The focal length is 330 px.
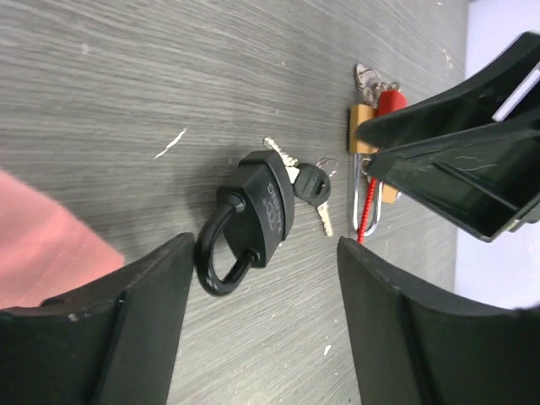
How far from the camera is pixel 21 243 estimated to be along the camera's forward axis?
0.366ft

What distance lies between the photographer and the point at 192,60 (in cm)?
18.2

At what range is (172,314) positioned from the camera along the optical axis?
0.115 m

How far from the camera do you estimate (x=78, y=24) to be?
5.46 inches

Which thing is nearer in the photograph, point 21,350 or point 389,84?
point 21,350

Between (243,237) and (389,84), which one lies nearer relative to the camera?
(243,237)

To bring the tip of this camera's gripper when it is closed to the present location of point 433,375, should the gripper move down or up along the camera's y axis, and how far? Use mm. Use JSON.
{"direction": "down", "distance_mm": 18}

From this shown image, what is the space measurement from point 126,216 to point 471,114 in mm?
218

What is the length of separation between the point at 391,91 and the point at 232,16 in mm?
179

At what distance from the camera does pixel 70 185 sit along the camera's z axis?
140mm

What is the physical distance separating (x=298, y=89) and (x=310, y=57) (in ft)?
0.106

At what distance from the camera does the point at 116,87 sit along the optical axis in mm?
152

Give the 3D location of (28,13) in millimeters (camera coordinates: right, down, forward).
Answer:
(-93, -73, 126)

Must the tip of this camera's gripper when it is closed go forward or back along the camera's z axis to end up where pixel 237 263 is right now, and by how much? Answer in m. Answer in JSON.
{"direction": "forward", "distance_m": 0.027}

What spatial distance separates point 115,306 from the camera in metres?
0.073

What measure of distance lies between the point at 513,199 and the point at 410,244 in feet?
0.978

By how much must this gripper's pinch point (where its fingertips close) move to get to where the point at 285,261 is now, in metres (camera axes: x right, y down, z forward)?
(0.014, 0.027, 0.104)

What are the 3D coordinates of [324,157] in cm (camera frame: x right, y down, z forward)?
(4.7, -4.0, 28.6)

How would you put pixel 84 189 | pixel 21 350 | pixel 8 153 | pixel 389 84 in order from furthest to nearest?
pixel 389 84
pixel 84 189
pixel 8 153
pixel 21 350

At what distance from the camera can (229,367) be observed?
0.215m

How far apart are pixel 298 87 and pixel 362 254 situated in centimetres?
17.4

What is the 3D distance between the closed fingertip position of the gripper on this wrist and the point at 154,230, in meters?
0.061

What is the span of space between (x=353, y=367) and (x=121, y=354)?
0.331 m

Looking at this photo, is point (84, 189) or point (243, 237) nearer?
point (84, 189)

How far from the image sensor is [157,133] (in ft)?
0.554

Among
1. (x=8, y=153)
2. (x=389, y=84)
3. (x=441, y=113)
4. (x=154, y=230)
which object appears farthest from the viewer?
(x=389, y=84)

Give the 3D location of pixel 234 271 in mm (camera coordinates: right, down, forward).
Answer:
(-19, 35, 171)
